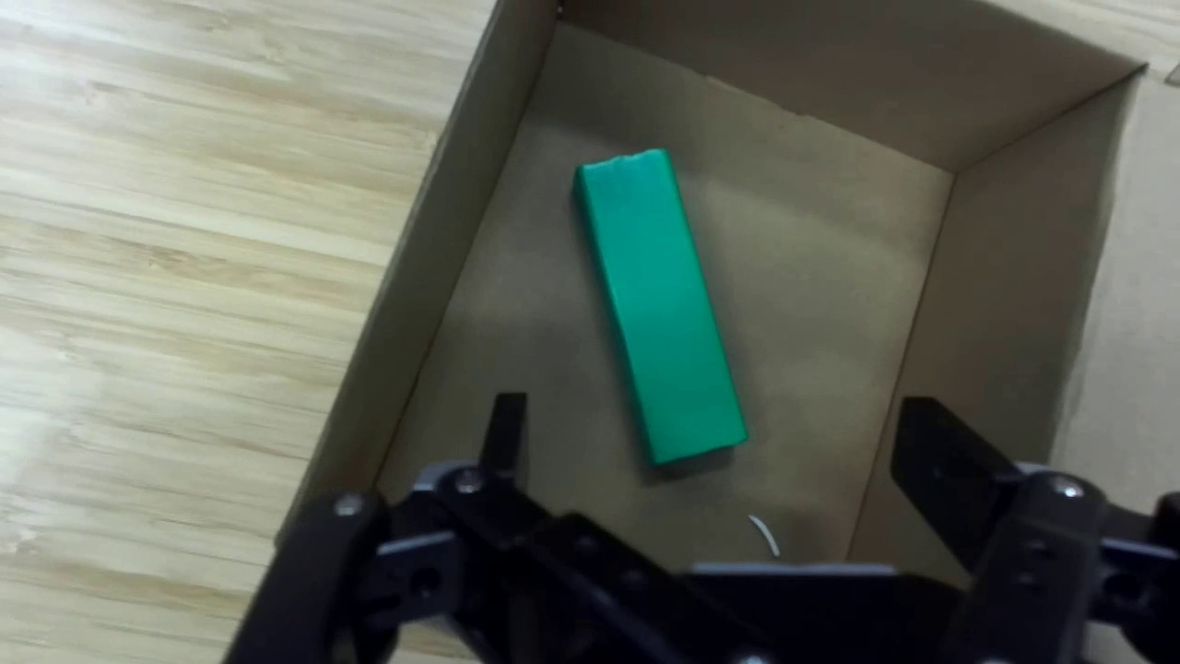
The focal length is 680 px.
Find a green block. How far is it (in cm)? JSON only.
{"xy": [662, 309], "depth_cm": 19.3}
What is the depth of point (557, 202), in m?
0.210
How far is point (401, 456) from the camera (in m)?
0.195
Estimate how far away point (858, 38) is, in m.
0.180
